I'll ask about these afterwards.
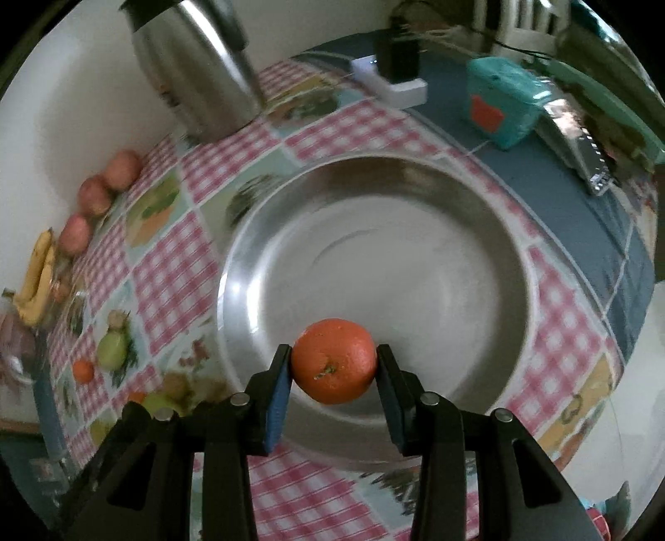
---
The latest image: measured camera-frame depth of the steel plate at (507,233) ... 14.9 centimetres
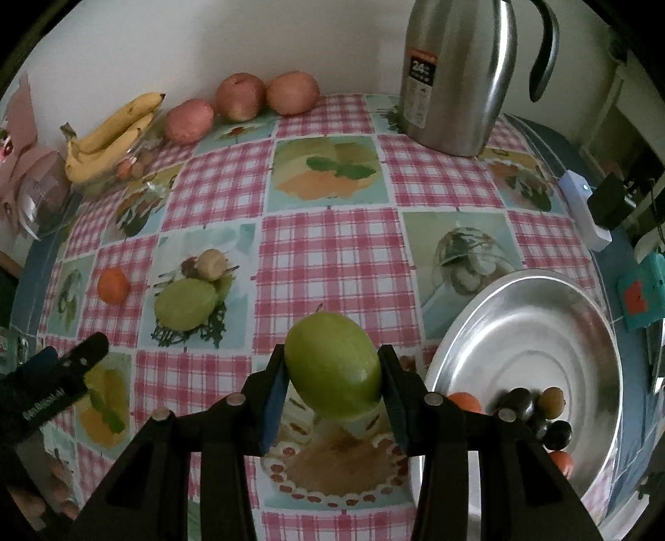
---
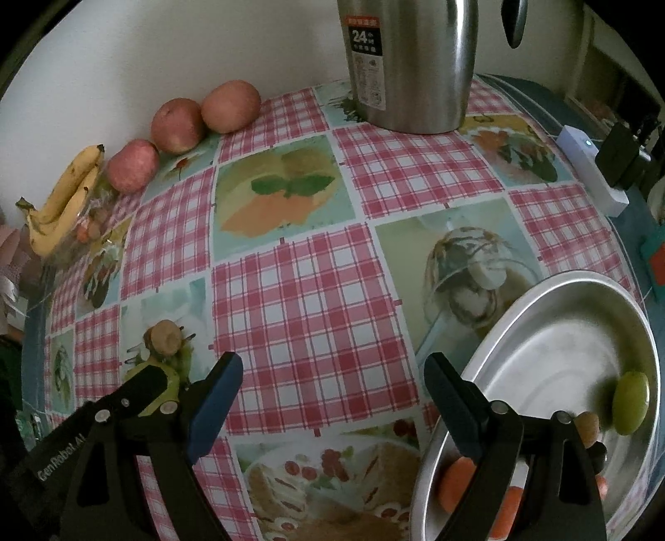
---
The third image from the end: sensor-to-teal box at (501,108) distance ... 16.0 centimetres
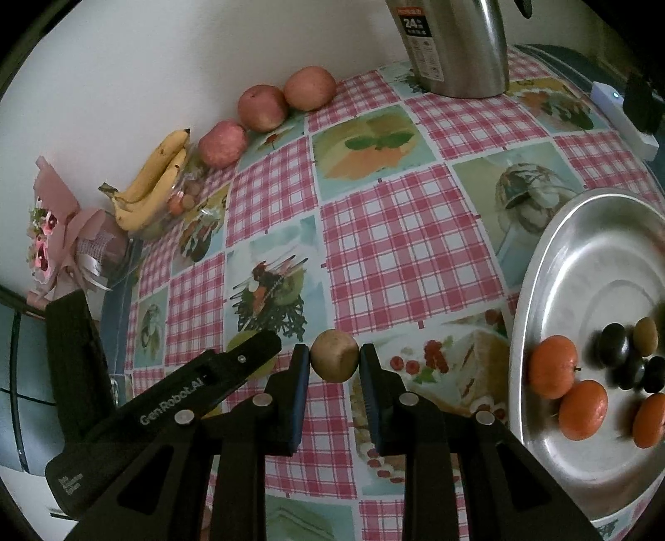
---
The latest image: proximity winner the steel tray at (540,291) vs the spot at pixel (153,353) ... the steel tray at (540,291)
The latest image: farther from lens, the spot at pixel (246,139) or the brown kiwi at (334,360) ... the spot at pixel (246,139)
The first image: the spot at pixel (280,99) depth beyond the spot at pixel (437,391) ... 12.6 centimetres
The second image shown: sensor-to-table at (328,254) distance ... 20.3 centimetres
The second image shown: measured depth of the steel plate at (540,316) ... 16.5 centimetres
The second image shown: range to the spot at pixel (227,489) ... 4.1 centimetres
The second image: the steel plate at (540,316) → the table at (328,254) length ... 19.4 centimetres
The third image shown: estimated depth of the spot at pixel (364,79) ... 17.2 centimetres
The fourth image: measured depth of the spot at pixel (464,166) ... 17.6 centimetres
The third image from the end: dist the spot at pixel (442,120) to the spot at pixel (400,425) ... 28.5 centimetres
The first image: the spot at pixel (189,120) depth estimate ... 24.2 centimetres
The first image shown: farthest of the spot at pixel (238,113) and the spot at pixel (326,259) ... the spot at pixel (238,113)
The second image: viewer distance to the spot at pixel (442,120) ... 21.6 centimetres
